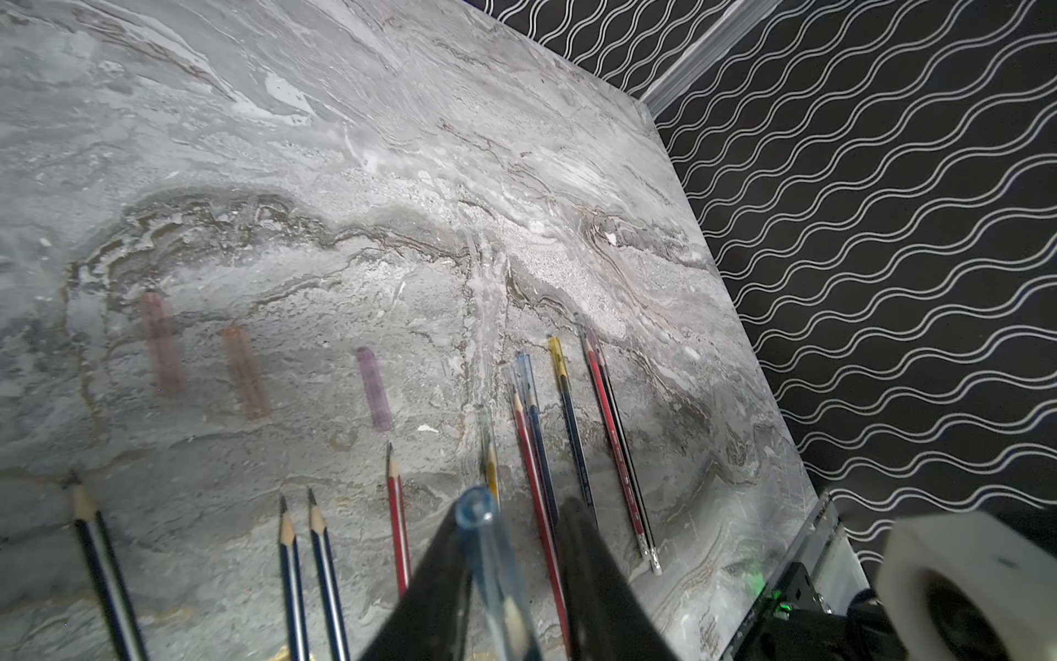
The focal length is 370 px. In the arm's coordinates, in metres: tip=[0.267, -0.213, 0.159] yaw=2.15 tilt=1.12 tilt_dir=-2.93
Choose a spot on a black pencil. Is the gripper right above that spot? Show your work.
Black pencil: pixel (108, 581)
Spot straight below the gripper: (356, 533)
Error right in the picture ~ -0.088 m
Error up in the picture ~ -0.016 m
Picture right, in the arm's axes = (cos(yaw), sin(yaw)) = (cos(2.15), sin(2.15)) = (-0.547, 0.837)
Picture up, in the arm's axes = (-sin(yaw), cos(yaw)) = (-0.837, -0.547)
Move = error right * picture right + error up * picture up = -0.088 * (-0.547, 0.837) + (-0.016) * (-0.837, -0.547) = (0.062, -0.065) m
New position = tip + move = (0.267, -0.213) + (0.062, -0.065) = (0.329, -0.278) m
Distance to move = sqrt(0.062**2 + (-0.065)**2) = 0.090 m
Lined up (within 0.02 m)? 0.090 >= 0.02, so no
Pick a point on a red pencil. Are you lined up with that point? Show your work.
Red pencil: pixel (402, 552)
Spot straight below the gripper: (356, 533)
Error right in the picture ~ 0.026 m
Error up in the picture ~ -0.008 m
Picture right, in the arm's axes = (cos(yaw), sin(yaw)) = (cos(2.15), sin(2.15)) = (-0.547, 0.837)
Picture up, in the arm's axes = (-sin(yaw), cos(yaw)) = (-0.837, -0.547)
Move = error right * picture right + error up * picture up = 0.026 * (-0.547, 0.837) + (-0.008) * (-0.837, -0.547) = (-0.008, 0.026) m
New position = tip + move = (0.267, -0.213) + (-0.008, 0.026) = (0.259, -0.187) m
Distance to move = sqrt((-0.008)**2 + 0.026**2) = 0.027 m
Lined up (within 0.02 m)? 0.027 >= 0.02, so no
